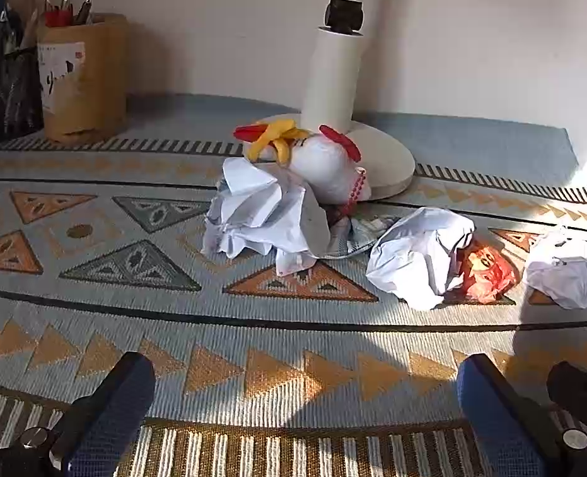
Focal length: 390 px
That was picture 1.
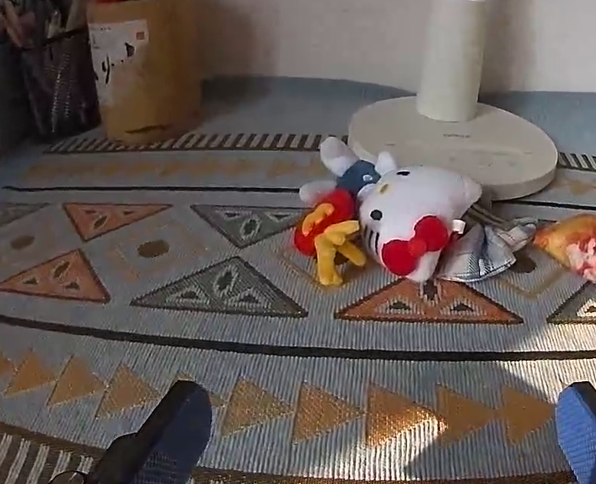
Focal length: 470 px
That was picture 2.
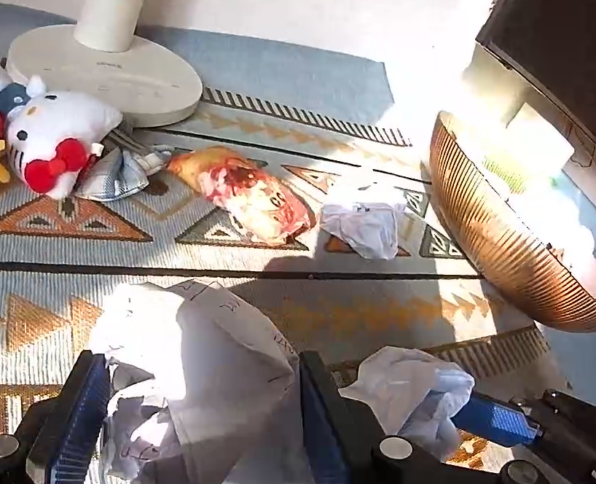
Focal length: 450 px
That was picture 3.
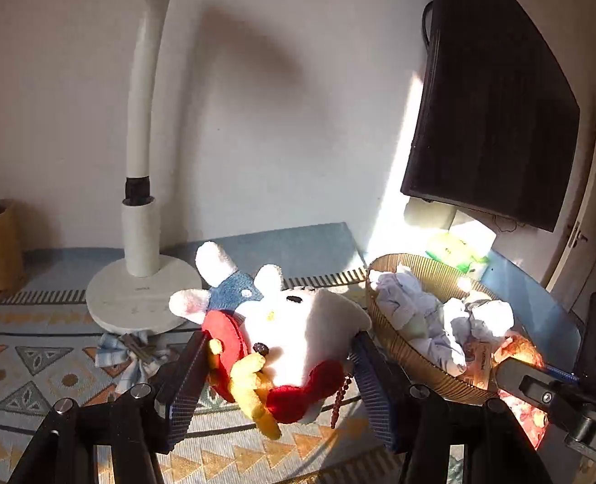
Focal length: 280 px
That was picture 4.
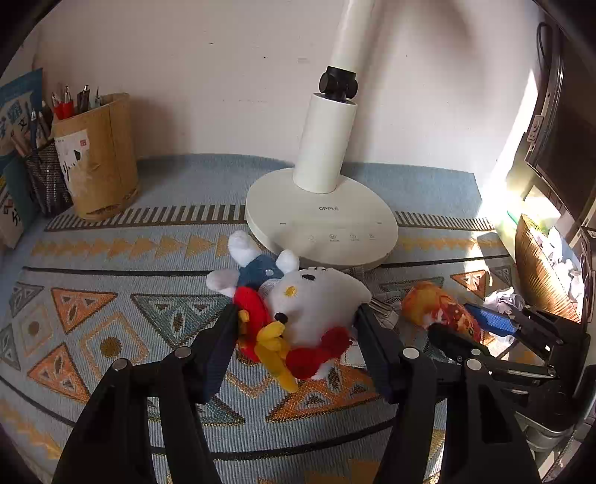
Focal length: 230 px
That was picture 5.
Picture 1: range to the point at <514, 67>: 14.9 inches
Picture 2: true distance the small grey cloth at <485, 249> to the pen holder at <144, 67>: 10.8 inches
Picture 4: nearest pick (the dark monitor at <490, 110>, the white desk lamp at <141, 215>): the white desk lamp
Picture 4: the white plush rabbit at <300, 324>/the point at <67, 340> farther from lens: the point at <67, 340>
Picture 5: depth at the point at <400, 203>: 11.2 inches
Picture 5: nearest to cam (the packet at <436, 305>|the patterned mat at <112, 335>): the patterned mat
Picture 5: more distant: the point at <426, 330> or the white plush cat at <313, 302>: the point at <426, 330>
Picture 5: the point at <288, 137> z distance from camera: 10.2 inches
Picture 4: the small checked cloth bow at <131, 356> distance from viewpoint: 8.7 inches
